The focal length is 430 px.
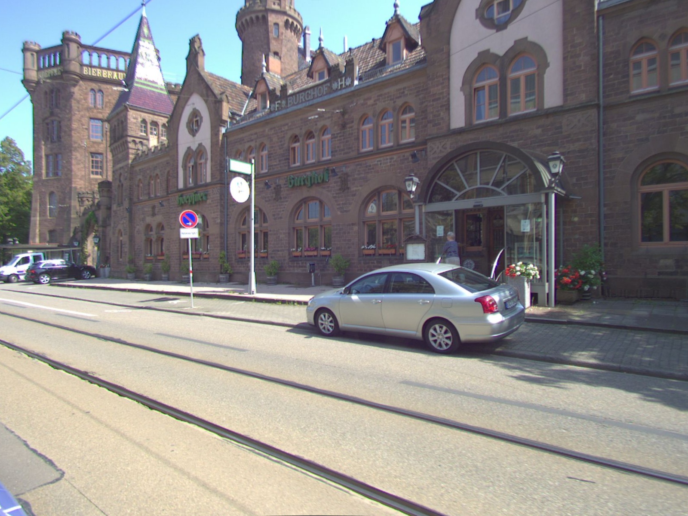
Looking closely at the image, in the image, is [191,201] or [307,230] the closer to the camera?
[307,230]

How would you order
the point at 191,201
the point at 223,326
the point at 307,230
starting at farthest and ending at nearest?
the point at 191,201 > the point at 307,230 > the point at 223,326

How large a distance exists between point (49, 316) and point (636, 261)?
16803 mm

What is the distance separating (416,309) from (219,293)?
39.9ft

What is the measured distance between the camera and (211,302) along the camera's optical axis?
16.3 meters

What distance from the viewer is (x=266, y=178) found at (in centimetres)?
2078

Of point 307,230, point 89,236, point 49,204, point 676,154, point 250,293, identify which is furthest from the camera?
point 49,204

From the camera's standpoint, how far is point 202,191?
76.2 ft

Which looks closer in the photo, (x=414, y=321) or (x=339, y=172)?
(x=414, y=321)

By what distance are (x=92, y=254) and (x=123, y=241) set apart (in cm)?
1128

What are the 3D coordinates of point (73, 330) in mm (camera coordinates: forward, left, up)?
(9559, 6247, -1640)

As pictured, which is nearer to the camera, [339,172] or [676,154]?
[676,154]

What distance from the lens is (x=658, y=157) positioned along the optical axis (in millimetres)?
11792

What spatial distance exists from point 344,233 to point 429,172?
5872mm

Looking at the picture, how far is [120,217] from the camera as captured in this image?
29.8m

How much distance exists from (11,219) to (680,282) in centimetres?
7900

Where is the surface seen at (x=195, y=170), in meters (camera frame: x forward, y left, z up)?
(24.12, 8.57, 4.90)

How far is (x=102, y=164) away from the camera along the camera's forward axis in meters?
42.0

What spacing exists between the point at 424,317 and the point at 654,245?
26.8 feet

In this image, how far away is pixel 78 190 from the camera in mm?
40865

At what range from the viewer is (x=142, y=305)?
655 inches

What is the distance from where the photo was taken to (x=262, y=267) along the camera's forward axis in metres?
19.8

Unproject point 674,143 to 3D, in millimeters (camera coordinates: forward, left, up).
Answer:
(11485, -8430, 2836)
